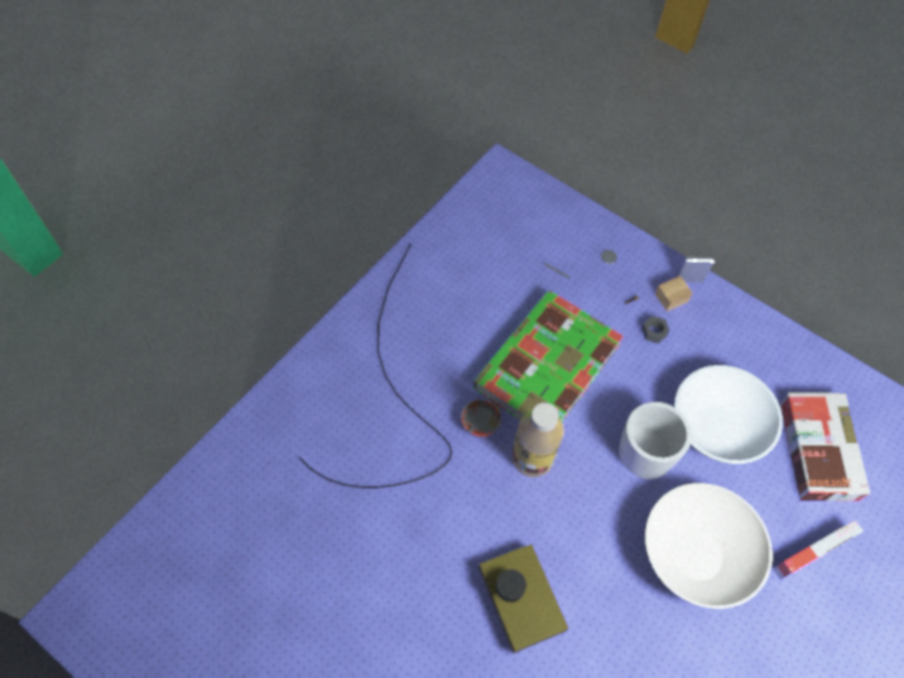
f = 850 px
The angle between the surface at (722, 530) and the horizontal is 40 deg.
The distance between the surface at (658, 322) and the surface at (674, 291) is 5.1 centimeters.
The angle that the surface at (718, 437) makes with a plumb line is 90 deg.
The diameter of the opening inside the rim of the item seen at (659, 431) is 6.8 centimeters.
